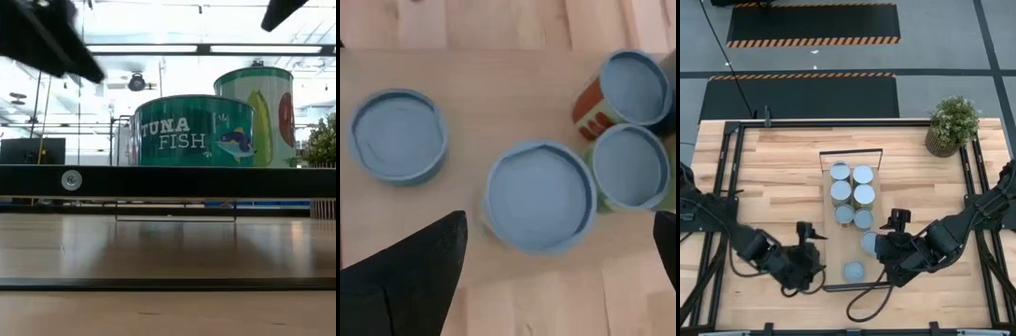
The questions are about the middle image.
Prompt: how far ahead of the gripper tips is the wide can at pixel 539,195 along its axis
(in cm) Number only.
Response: 5.8

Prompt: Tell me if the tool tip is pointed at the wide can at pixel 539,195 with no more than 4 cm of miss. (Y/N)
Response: Y

